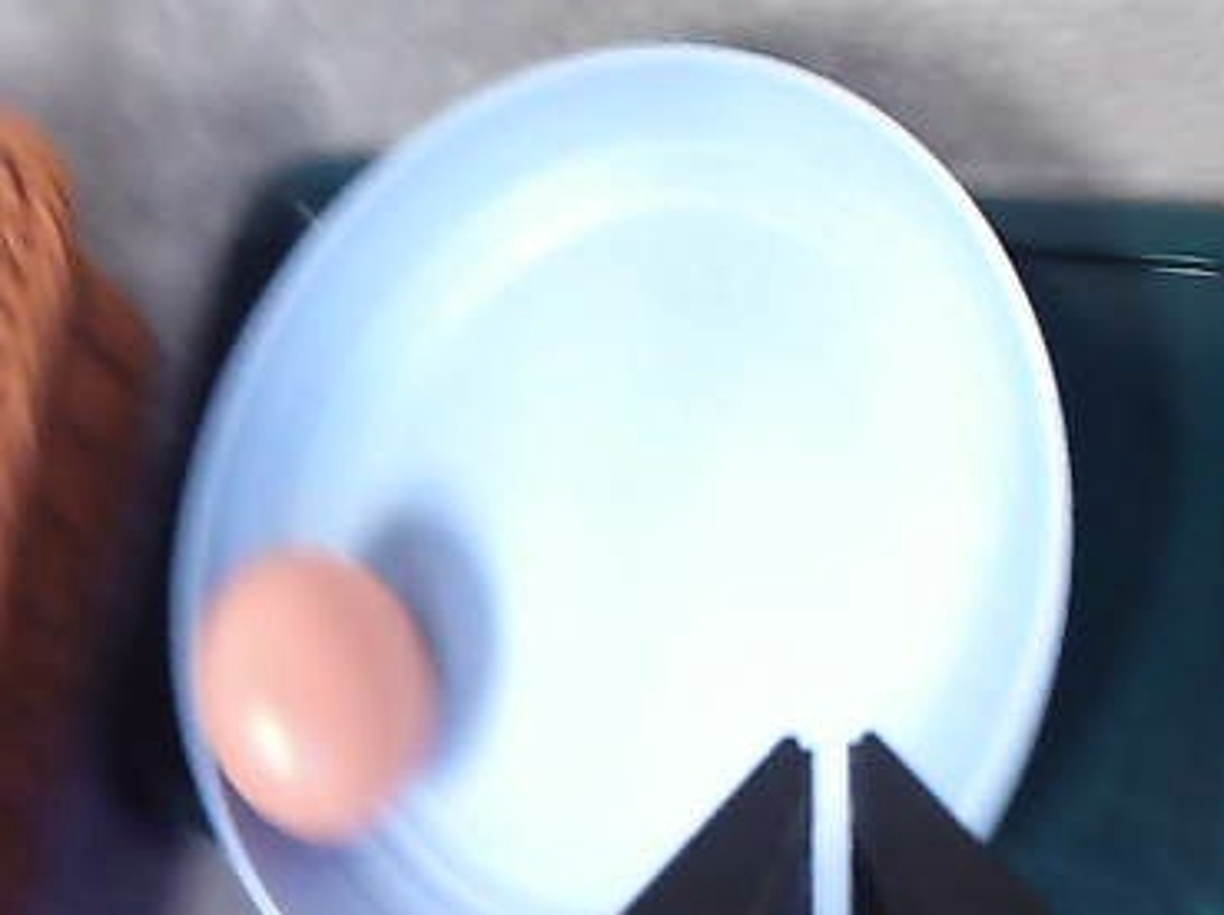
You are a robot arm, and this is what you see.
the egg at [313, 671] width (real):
5.3 centimeters
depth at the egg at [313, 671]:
29.3 centimeters
